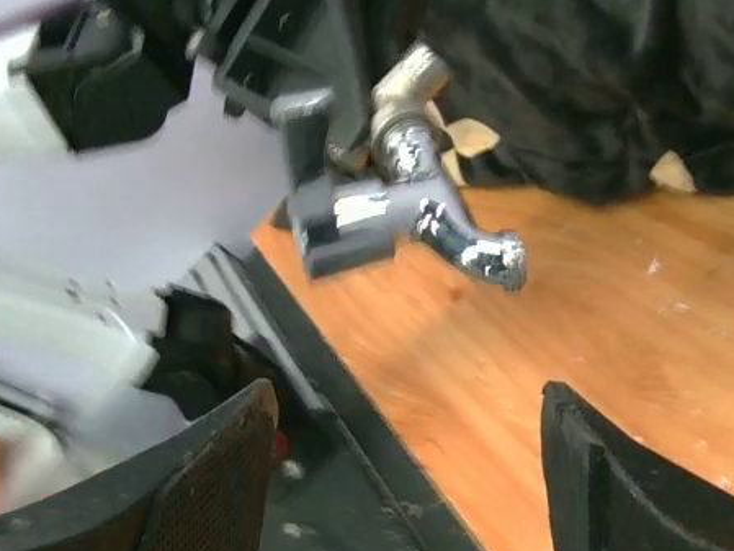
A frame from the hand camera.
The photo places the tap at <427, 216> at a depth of 9 inches.
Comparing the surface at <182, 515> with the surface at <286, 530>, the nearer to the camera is the surface at <182, 515>.
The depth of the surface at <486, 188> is 26 inches.
